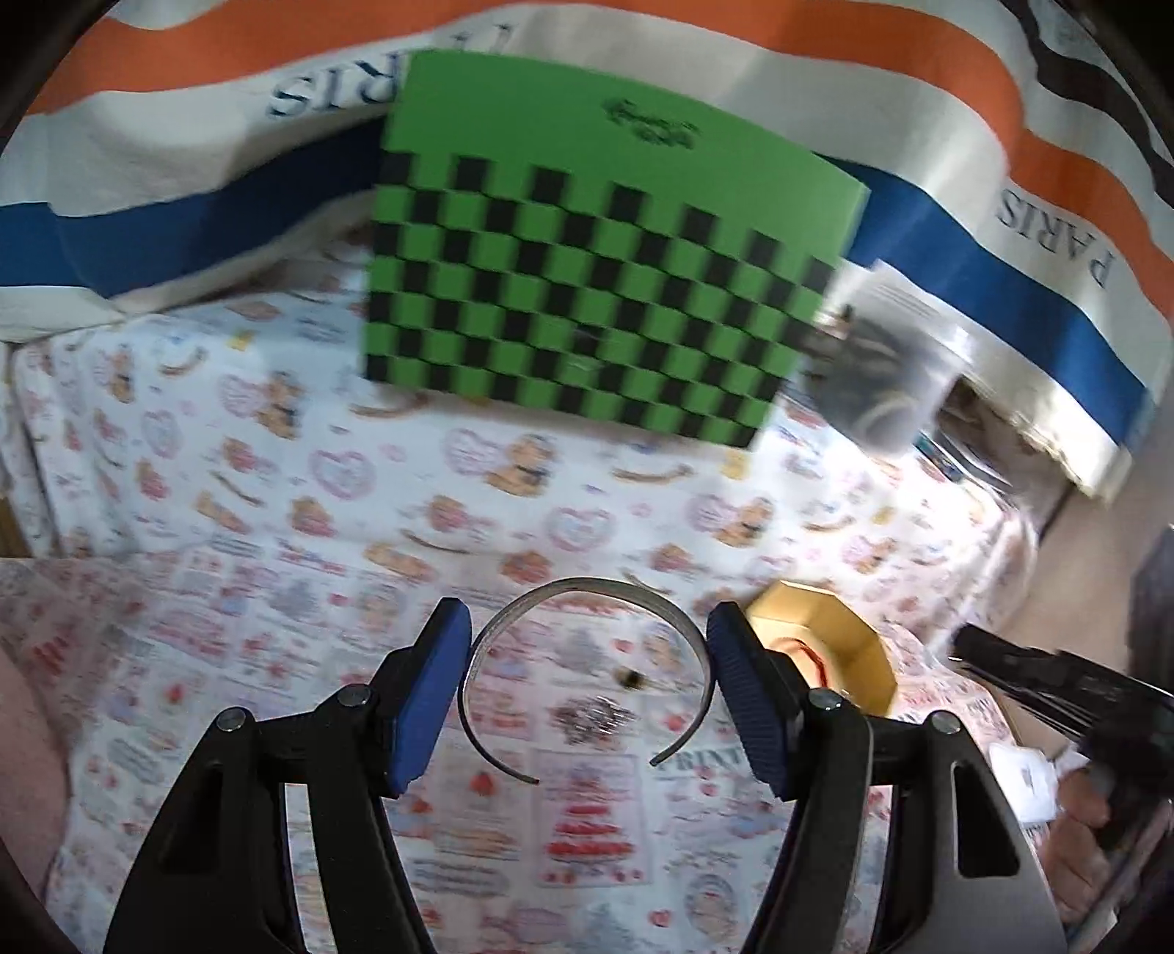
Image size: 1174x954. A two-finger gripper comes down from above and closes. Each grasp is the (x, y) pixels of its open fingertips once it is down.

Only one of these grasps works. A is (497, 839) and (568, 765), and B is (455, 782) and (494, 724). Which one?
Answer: B

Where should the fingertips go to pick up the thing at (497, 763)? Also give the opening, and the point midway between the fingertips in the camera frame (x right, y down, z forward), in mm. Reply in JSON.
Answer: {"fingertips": [[484, 797], [514, 738]], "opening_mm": 35, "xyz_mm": [-39, 127, 177]}

